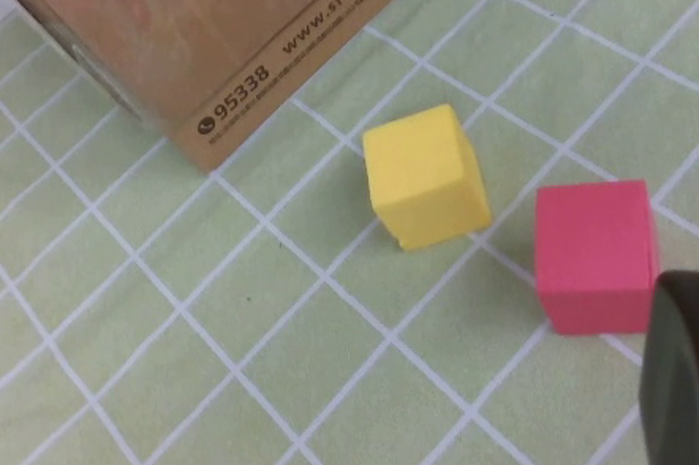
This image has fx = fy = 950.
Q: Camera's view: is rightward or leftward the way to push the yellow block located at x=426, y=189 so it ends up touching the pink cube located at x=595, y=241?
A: rightward
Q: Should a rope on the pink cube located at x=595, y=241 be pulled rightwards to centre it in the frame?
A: no
